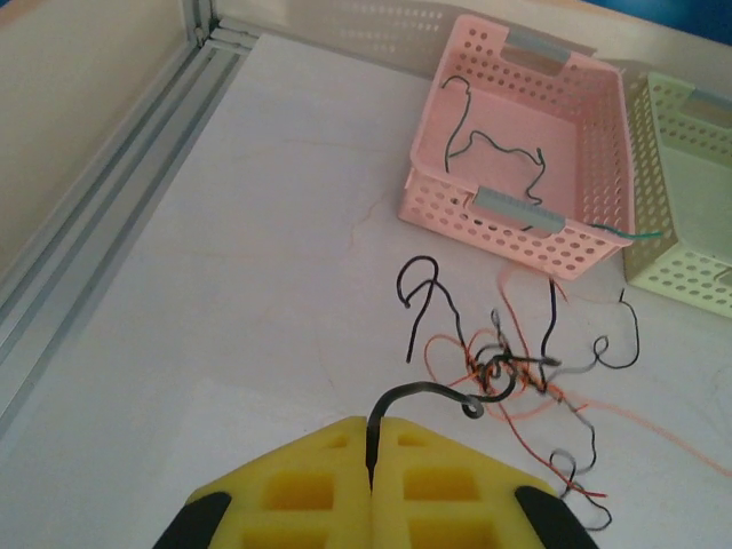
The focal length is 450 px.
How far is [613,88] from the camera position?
0.527m

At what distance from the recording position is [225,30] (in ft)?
1.947

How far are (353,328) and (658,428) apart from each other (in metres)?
0.277

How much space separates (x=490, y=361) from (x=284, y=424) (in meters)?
0.181

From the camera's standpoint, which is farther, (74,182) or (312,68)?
(312,68)

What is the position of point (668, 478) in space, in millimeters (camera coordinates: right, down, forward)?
(246, 167, 362)

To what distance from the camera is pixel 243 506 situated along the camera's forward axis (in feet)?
0.203

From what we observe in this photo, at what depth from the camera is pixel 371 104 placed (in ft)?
1.785

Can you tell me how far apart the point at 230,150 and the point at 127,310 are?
196mm

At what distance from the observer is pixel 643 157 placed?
49.4 centimetres

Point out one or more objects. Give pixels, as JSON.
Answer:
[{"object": "black strand", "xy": [424, 388]}]

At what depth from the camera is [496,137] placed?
547mm

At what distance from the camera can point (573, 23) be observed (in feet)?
1.777

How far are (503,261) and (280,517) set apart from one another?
0.421 metres

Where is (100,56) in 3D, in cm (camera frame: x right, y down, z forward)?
(-26.4, -21.5, 44.0)

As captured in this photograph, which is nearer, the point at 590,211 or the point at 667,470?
the point at 667,470

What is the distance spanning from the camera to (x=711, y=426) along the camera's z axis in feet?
1.299
